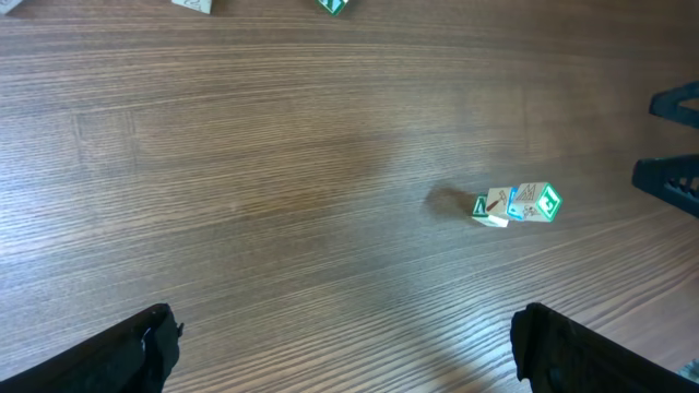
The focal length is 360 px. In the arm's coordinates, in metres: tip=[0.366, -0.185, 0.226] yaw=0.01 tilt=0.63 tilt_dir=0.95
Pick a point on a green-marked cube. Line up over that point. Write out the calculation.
Green-marked cube: at (537, 202)
Spot straight below the gripper: (242, 242)
Error right in the picture ≈ 0.260 m
Error up in the picture ≈ 0.039 m
Picture right, in the arm's axes = (cos(yaw), sin(yaw)) = (cos(0.01), sin(0.01)) = (1.000, 0.010)
Picture up, in the arm's axes = (-sin(yaw), cos(yaw)) = (-0.010, 1.000)
Move = error right × picture right + error up × picture up = 0.260 × (1.000, 0.010) + 0.039 × (-0.010, 1.000) = (0.260, 0.042) m
Goal = tip + move = (0.366, -0.185) + (0.260, 0.042) = (0.626, -0.143) m
Length of the move = √(0.260² + 0.042²) = 0.263 m
Lined up before moving (within 0.02 m)? 0.263 ≥ 0.02, so no
